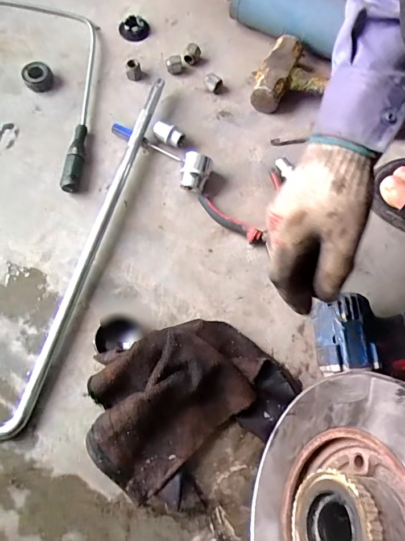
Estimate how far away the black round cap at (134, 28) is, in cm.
60.6
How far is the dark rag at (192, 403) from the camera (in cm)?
42.0
